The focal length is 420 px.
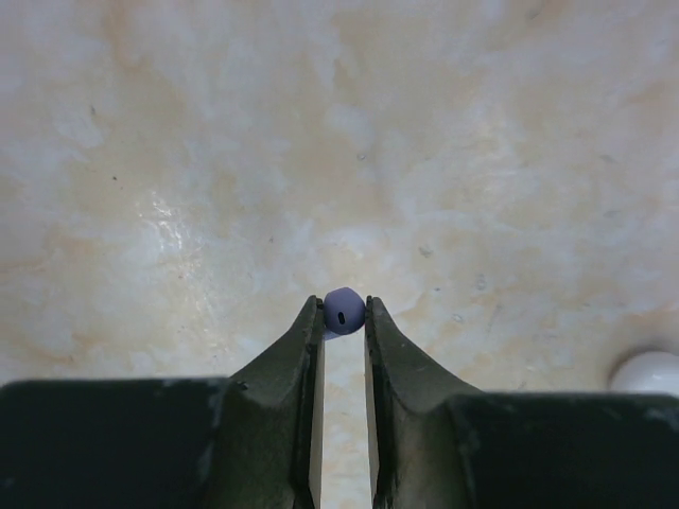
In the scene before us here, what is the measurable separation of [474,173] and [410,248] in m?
0.051

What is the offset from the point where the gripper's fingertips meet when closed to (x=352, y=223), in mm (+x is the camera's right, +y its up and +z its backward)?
(3, 36, -70)

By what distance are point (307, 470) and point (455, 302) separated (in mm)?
188

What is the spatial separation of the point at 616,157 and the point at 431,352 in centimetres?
14.6

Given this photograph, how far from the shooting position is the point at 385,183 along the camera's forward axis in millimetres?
212

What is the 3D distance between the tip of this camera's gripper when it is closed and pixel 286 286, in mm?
87

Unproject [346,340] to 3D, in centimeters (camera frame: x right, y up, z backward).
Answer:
(0.1, -5.0, -24.3)

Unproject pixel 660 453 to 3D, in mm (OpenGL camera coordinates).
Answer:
(24, -15, -31)

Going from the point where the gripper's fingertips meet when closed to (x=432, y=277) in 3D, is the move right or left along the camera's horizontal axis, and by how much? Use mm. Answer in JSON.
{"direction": "right", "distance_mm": 48}

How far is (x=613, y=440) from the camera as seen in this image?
1.25 inches

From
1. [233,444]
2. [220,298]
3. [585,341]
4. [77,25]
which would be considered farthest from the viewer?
[585,341]

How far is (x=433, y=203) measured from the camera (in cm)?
21.7

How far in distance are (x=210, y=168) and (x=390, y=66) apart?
0.100m

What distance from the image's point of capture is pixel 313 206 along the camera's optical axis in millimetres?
215

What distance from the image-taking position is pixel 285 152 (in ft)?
0.672

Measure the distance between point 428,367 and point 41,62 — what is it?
21.5 cm

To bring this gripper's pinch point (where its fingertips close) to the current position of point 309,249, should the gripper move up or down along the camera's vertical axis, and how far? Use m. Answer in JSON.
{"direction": "up", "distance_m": 0.022}

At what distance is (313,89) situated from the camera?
19.5 centimetres

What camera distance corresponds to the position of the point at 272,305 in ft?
0.764

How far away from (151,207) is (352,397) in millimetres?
160

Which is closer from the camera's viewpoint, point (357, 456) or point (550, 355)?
point (550, 355)

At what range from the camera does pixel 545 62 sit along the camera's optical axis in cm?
19.6

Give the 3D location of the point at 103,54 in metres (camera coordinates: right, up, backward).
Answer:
(-0.109, 0.091, -0.186)

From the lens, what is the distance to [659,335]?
253 mm

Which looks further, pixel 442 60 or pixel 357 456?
pixel 357 456

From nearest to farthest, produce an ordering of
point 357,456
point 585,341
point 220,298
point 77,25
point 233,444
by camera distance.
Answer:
point 233,444 < point 77,25 < point 220,298 < point 585,341 < point 357,456
